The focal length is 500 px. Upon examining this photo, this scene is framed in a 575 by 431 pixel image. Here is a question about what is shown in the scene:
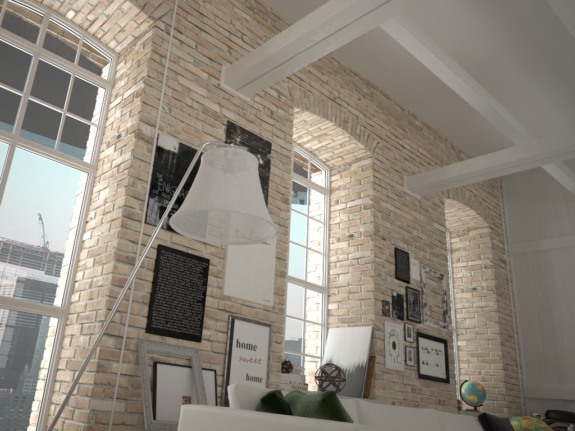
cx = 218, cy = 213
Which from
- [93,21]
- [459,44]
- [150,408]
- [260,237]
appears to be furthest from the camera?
[459,44]

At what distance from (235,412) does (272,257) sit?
250cm

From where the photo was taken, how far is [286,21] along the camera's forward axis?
5.62 metres

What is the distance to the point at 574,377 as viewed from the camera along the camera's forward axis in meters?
7.19

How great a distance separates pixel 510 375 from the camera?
738 centimetres

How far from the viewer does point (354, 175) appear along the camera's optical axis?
6.34 metres

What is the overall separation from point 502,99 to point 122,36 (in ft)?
16.7

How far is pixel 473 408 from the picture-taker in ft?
24.4

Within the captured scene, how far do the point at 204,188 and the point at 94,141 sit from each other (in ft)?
9.22

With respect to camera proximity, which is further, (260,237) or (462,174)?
(462,174)

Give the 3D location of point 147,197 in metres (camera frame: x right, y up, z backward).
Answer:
(-0.56, 0.12, -3.91)

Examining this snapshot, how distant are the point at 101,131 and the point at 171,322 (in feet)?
6.17

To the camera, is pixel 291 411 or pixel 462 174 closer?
pixel 291 411

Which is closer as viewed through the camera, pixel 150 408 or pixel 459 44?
pixel 150 408

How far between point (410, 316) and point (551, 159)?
232cm

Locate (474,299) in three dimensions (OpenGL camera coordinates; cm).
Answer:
(403, -137, -789)

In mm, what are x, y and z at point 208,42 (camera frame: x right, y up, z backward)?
(-94, 1620, -4753)

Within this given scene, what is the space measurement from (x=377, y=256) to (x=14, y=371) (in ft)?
13.2

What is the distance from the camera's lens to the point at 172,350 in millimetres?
3751

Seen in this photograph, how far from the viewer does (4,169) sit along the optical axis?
393 cm

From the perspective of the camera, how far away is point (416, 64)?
20.2ft

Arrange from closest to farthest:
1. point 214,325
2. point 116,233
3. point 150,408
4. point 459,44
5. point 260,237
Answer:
point 260,237
point 150,408
point 116,233
point 214,325
point 459,44

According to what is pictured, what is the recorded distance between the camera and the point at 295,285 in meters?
5.83
